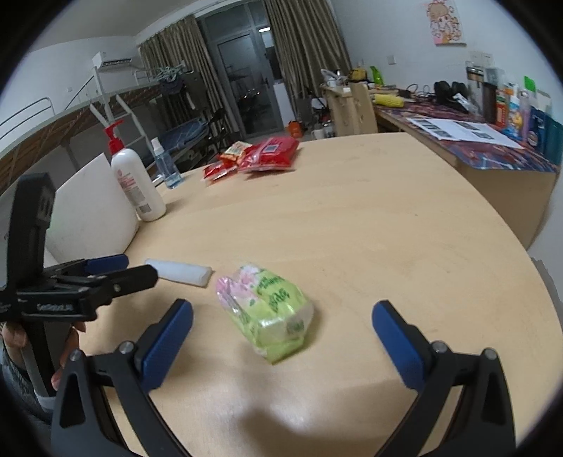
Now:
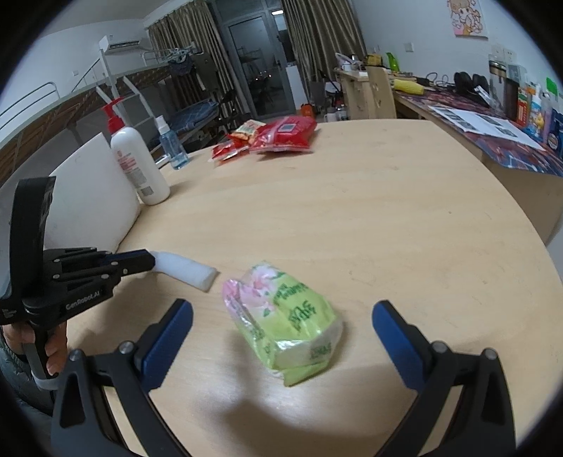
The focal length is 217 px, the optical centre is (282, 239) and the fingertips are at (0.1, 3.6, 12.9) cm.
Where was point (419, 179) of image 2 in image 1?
[390, 187]
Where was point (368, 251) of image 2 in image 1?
[339, 252]
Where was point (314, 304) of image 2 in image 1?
[289, 291]
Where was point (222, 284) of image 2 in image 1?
[215, 281]
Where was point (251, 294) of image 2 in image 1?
[239, 288]
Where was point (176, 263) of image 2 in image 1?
[174, 268]
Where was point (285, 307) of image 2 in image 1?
[266, 294]
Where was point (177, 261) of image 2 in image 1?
[175, 266]
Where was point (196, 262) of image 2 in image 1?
[192, 265]
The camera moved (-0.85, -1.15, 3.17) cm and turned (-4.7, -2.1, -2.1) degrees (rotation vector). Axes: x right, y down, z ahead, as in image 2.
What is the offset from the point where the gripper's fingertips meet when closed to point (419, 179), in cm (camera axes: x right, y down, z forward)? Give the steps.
Same point in image 1: (390, 187)
Lens distortion: too large to triangulate
Estimated depth ≈ 20.6 cm
Right of the camera ≈ 15.9 cm
Down from the camera ≈ -6.9 cm
Offset = (right, down, depth) - fingertips = (15.9, -6.9, 20.6) - (0.1, 3.6, 12.9) = (15.8, -10.5, 7.7) cm
Between the fingers? no
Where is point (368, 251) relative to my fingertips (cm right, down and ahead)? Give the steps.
Same point in image 1: (339, 252)
Lens distortion: too large to triangulate
Estimated depth ≈ 15.9 cm
Right of the camera ≈ 6.7 cm
Down from the camera ≈ 1.0 cm
Offset = (right, down, depth) - fingertips = (6.7, 1.0, 15.9) - (0.1, 3.6, 12.9) = (6.6, -2.6, 3.0) cm
Between the fingers? no
